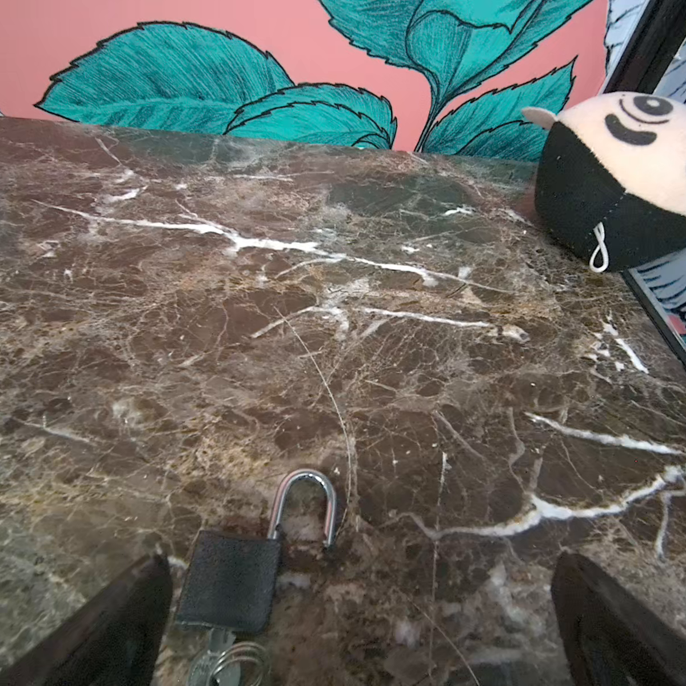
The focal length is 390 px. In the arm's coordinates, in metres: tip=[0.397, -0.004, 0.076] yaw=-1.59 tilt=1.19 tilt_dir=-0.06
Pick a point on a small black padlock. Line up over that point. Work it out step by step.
Small black padlock: at (228, 587)
Where the gripper would land: (338, 623)
Offset right in the image ≈ -0.039 m
Offset up in the image ≈ 0.008 m
Image right, in the arm's axes = (cos(yaw), sin(yaw)) = (cos(-1.59), sin(-1.59)) = (-0.019, -1.000)
Image up, in the arm's axes = (-sin(yaw), cos(yaw)) = (1.000, -0.019)
Move = offset right × image right + offset up × image up = -0.039 × (-0.019, -1.000) + 0.008 × (1.000, -0.019) = (0.009, 0.039) m
New position = tip + move = (0.397, -0.004) + (0.009, 0.039) = (0.406, 0.035) m
Distance to move = √(0.009² + 0.039²) = 0.040 m
Lined up before moving (within 0.02 m)? 0.040 ≥ 0.02, so no
